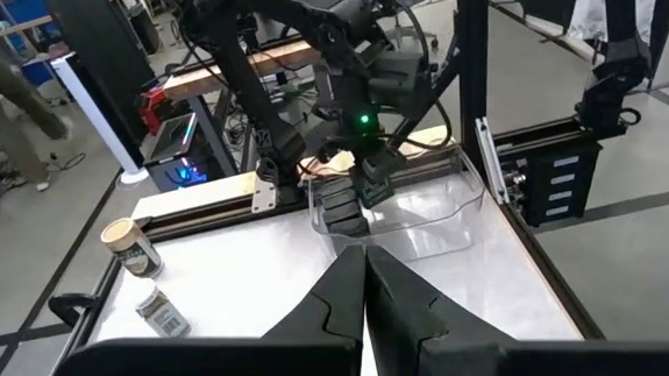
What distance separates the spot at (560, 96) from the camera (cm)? 249.2 centimeters.
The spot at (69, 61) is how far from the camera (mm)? 2522 millimeters.
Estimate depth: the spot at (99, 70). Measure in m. 2.930 meters.
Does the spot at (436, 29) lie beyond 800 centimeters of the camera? Nope.
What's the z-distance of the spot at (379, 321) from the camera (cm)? 8.2 centimeters.
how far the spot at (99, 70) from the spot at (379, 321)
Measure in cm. 352.3 centimeters.
